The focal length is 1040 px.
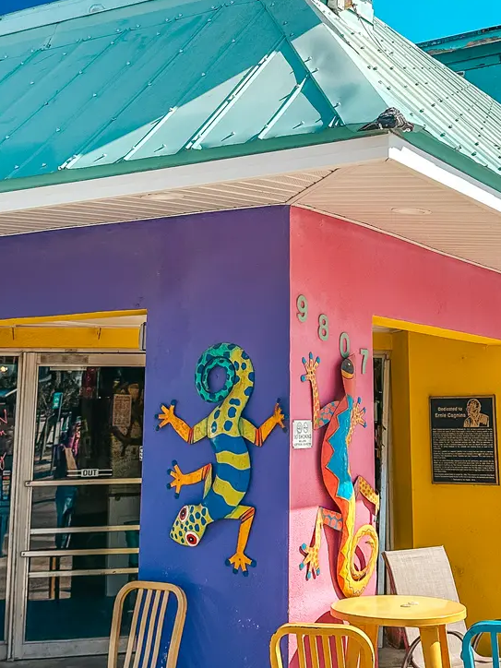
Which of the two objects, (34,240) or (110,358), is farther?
(110,358)

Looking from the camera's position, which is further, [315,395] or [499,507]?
[499,507]

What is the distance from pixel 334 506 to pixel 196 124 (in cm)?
244

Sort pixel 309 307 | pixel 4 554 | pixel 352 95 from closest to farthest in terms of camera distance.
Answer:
pixel 352 95
pixel 309 307
pixel 4 554

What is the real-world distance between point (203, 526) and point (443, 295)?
2705mm

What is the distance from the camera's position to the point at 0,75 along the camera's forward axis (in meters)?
6.81

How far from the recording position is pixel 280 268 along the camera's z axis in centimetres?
576

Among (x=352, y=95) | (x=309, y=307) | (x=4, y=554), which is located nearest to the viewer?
(x=352, y=95)

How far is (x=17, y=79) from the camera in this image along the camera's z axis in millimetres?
6603

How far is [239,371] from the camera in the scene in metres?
5.89

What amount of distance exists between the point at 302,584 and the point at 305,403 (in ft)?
3.14

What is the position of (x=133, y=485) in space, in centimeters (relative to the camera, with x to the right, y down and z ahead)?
(-98, 126, 917)

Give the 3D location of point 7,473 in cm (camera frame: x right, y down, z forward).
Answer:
(-195, 110, 881)

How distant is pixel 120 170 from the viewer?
16.4 feet

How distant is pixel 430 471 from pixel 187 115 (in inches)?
203

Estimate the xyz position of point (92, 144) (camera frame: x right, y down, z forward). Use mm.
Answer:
(-813, -979, 5346)

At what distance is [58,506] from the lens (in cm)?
892

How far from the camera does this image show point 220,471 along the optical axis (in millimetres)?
5925

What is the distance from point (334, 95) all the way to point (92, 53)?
7.58ft

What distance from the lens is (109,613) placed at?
912cm

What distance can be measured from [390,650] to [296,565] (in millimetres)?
4075

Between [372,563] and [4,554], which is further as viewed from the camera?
[4,554]

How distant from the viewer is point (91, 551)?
8976mm
